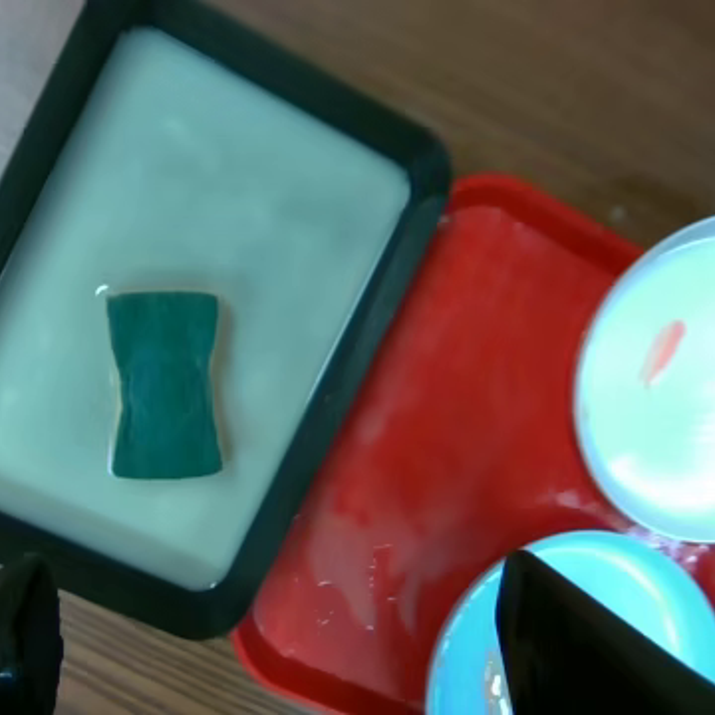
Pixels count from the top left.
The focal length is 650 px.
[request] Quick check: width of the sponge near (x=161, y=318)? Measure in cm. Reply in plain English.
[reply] A grasp on the sponge near (x=161, y=318) requires a jaw opening of about 4.3 cm.
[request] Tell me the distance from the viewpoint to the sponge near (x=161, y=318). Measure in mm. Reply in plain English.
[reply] The sponge near (x=161, y=318) has a depth from the camera of 301 mm.
